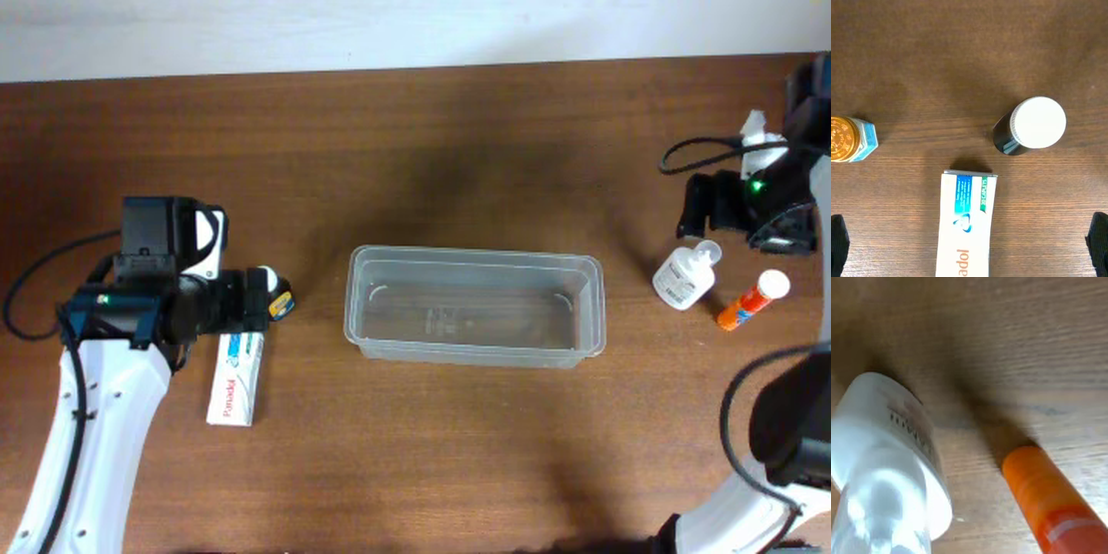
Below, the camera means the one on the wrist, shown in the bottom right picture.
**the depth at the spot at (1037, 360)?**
Around 9.8 inches.

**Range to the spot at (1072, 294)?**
Around 9.6 inches.

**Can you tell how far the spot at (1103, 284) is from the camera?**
Around 9.6 inches.

